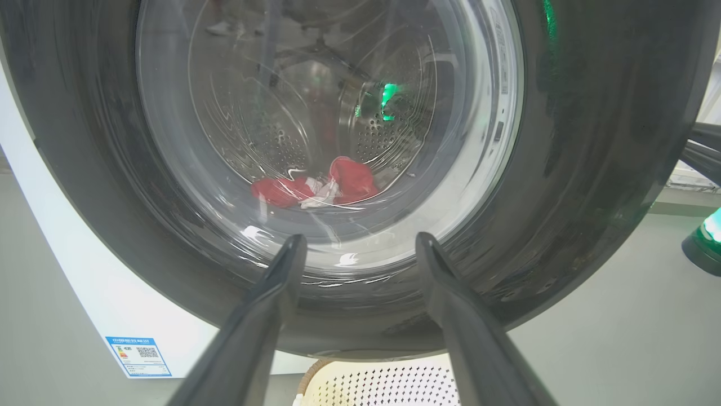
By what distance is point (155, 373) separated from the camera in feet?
1.46

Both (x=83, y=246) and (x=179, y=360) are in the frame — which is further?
(x=179, y=360)

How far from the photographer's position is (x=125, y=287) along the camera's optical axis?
0.34 meters

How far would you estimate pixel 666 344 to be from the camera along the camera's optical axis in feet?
2.26

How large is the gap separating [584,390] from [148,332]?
2.719ft

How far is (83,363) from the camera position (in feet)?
1.54

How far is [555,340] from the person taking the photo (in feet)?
2.20

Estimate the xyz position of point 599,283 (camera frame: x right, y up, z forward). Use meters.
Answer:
(0.795, -0.214, 0.889)

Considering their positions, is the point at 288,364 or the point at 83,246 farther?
the point at 288,364

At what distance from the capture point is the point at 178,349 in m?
0.42

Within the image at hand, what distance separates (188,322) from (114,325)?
4.11 inches

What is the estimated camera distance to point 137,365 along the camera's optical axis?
1.409 ft

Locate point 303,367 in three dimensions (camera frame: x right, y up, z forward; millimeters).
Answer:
(-104, -266, 488)

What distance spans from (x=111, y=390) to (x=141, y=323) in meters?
0.20

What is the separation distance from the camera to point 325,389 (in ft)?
1.38

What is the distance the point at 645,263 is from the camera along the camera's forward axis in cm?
104.1

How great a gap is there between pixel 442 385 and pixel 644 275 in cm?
103.2

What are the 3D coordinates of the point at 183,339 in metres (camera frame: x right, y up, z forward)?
(-0.268, -0.180, 0.405)

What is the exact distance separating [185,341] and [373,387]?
31.0cm

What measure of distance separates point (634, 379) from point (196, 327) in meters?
0.91
